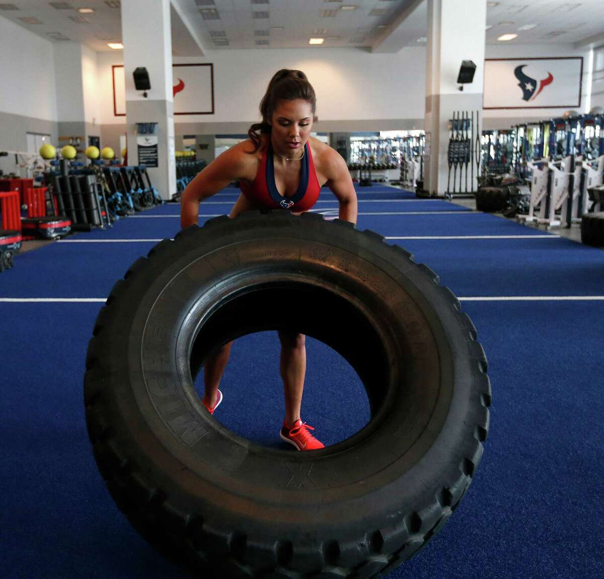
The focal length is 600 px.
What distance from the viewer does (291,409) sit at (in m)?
2.15

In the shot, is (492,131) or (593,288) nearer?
(593,288)

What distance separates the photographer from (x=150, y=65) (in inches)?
497

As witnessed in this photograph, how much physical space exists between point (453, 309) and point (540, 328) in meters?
2.36

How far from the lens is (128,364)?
4.29 ft

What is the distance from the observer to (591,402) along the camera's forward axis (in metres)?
2.50

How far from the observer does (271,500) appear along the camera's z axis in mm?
1132

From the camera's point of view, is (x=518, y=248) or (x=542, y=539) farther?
(x=518, y=248)

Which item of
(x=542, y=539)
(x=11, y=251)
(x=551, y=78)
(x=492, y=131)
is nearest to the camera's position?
(x=542, y=539)

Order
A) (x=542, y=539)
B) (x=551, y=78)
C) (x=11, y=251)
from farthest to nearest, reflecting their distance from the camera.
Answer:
(x=551, y=78) > (x=11, y=251) > (x=542, y=539)

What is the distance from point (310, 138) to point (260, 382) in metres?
1.24

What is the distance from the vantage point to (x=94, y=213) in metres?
8.66

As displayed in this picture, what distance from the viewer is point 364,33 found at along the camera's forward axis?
17625 millimetres

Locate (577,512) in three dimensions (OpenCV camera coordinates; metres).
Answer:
(0.79, 0.64, 1.73)

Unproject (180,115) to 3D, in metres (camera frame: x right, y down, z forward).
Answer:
(-3.99, -5.74, 19.84)

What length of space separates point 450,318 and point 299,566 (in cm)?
69

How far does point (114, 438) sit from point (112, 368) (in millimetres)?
161

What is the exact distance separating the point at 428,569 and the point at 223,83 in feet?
64.8

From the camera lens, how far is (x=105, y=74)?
1989 centimetres

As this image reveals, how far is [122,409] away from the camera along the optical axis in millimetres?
1238

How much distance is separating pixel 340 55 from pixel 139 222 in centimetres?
1248

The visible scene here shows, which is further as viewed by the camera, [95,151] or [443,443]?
[95,151]

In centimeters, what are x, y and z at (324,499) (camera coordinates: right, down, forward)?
(4, 40, 114)
